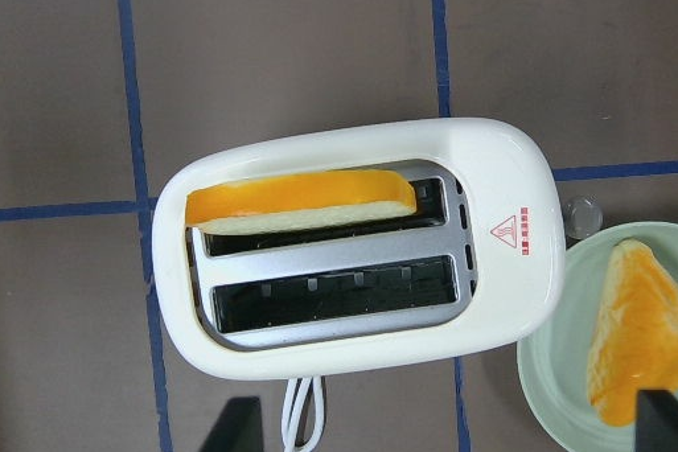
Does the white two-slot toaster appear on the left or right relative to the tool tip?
To bring the tool in line with the white two-slot toaster, nudge it left.
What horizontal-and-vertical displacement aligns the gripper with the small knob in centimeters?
To aim the arm at the small knob, jog it 8.9 cm to the right and 2.2 cm up.
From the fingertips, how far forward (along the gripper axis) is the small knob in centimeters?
Along the tool axis, the small knob sits beyond the tool tip by 18.7 cm.
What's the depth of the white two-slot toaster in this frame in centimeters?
The distance from the camera to the white two-slot toaster is 32.5 cm.
